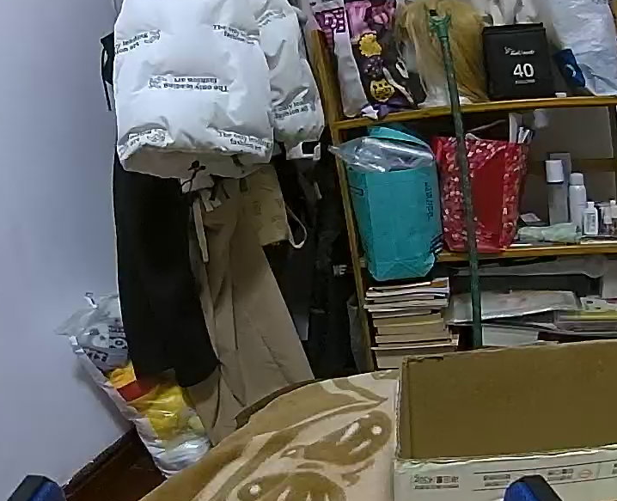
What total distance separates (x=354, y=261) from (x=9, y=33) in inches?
39.70

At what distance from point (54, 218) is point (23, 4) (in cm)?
56.9

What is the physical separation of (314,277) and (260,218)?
21.6 centimetres

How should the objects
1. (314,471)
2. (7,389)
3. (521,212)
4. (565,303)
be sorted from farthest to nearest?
(521,212), (565,303), (7,389), (314,471)

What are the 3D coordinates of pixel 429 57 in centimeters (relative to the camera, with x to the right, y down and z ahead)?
(27.2, -44.2, 112.7)

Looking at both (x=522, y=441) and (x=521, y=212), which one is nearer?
(x=522, y=441)

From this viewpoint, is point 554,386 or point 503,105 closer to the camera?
point 554,386

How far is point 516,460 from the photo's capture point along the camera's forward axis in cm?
25.9

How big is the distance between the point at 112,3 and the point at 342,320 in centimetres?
112.6

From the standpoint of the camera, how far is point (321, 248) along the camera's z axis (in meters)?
1.326

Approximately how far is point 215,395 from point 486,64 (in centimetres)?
98.0

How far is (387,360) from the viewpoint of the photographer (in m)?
1.250

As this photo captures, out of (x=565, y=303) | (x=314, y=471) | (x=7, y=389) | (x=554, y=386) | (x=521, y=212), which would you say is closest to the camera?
(x=554, y=386)

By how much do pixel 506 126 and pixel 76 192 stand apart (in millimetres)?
1017

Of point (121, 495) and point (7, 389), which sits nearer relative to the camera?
point (7, 389)

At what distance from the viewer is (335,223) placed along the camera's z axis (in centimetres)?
132.5

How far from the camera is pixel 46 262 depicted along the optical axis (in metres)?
1.136

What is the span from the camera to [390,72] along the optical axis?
1.142m

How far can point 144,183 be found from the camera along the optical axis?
1080 millimetres

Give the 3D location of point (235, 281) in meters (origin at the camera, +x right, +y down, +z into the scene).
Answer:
(-0.164, 0.069, 1.191)

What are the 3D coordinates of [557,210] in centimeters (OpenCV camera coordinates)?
(58.5, -10.8, 115.6)

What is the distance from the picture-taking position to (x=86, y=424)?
1.181 meters

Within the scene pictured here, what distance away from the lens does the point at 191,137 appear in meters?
0.830
